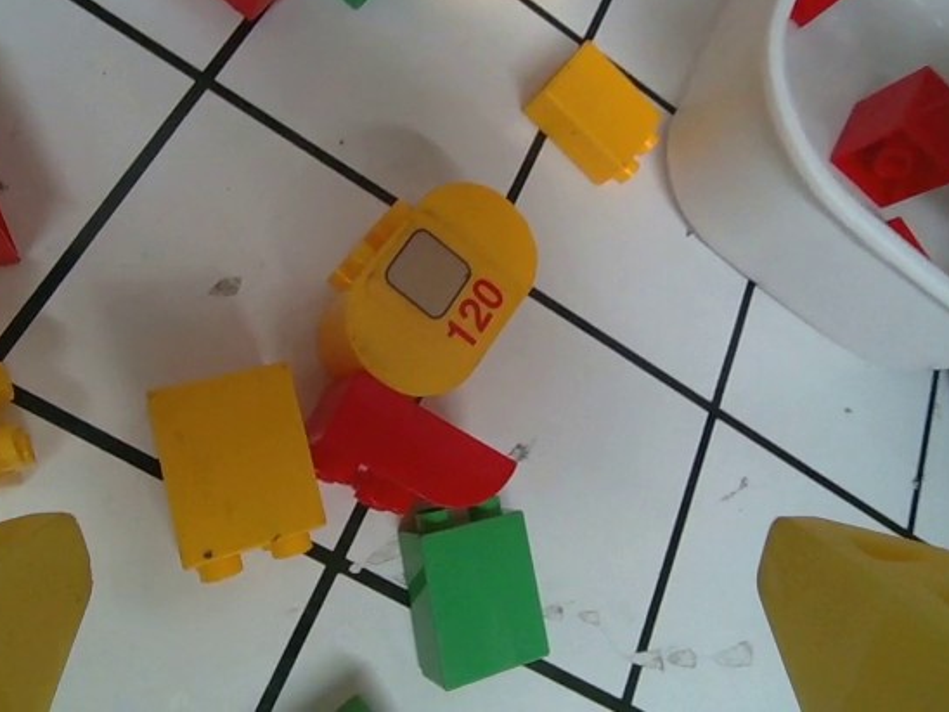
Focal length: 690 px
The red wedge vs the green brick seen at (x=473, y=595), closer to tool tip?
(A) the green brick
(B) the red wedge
(B)
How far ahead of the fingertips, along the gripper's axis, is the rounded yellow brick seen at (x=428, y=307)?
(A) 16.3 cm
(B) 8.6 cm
(B)
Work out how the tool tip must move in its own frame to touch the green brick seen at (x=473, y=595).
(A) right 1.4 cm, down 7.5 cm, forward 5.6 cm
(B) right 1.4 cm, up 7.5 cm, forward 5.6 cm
(A)
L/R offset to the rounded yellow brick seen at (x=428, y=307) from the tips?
Right 0.2 cm.
